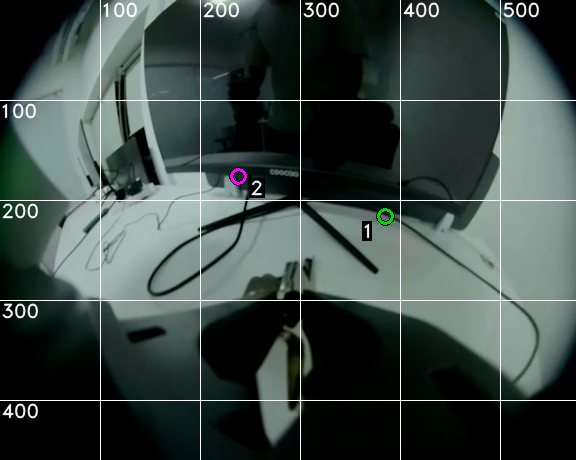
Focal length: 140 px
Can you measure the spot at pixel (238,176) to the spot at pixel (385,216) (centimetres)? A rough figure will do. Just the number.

39

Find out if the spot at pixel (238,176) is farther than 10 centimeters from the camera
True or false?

True.

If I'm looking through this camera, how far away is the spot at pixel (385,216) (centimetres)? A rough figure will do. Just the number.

30

